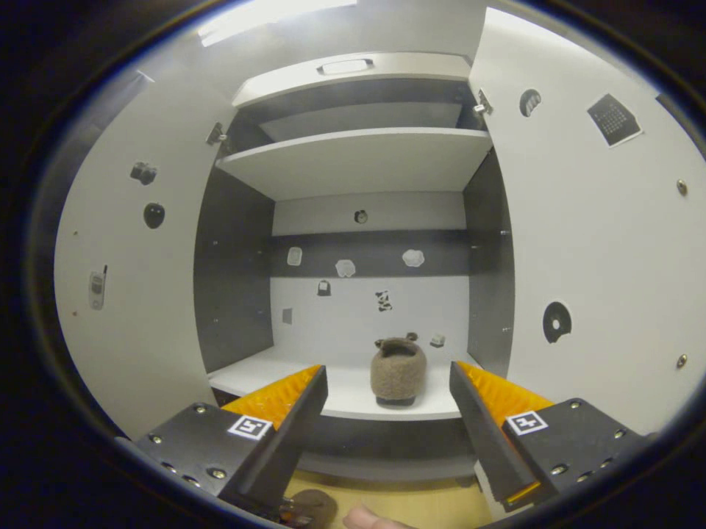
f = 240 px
Input: Which is more close to camera, the spot at (348, 207) or the spot at (525, 288)?
Output: the spot at (525, 288)
Input: What depth does the camera see the spot at (321, 438) at?
Output: approx. 38.1 cm
Input: At what distance from the camera does the spot at (305, 358) appear?
Output: approx. 51.3 cm
Input: What's the distance between the spot at (305, 358) and the spot at (405, 305)?
Output: approx. 27.9 cm
Input: How far back from the lens is the spot at (384, 237)?
Output: approx. 54.6 cm
Input: If I'm looking through this camera, how far away is the spot at (405, 305)?
Output: approx. 52.5 cm
